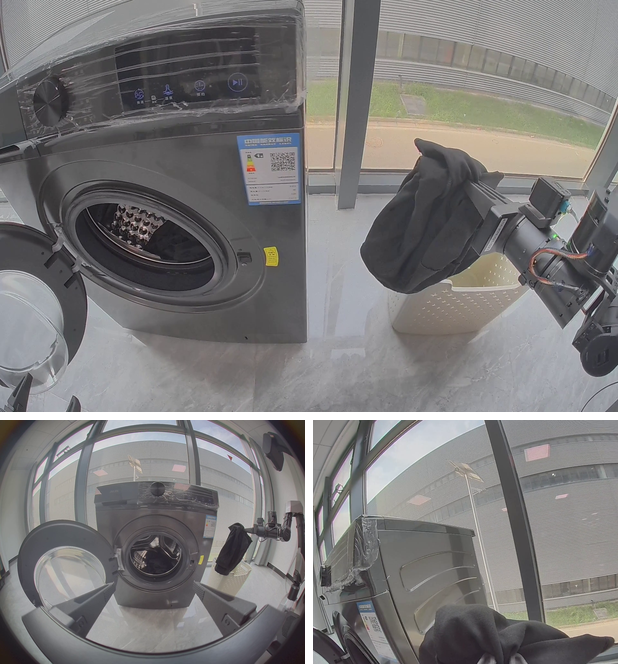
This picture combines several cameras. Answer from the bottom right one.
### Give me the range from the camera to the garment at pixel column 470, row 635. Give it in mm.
72 mm

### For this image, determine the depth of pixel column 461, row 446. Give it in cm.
91.6 cm

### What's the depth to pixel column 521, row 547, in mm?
579 mm

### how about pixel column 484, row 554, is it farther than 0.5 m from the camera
yes

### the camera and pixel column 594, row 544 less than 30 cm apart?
no

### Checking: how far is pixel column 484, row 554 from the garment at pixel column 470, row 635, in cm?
69.2 cm

